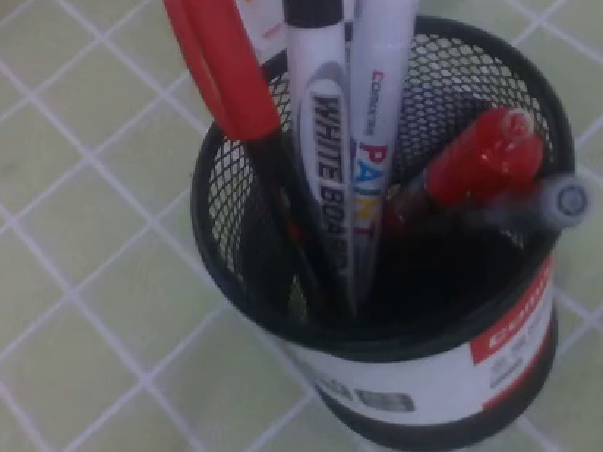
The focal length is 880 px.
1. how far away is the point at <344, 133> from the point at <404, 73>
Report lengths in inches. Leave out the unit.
0.9
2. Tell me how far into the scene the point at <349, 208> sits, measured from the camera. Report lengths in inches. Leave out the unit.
9.6
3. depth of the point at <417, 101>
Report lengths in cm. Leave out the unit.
25.1
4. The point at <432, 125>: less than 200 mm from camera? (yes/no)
No.
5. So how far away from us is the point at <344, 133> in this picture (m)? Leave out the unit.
0.230
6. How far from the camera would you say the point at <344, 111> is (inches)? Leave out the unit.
8.9
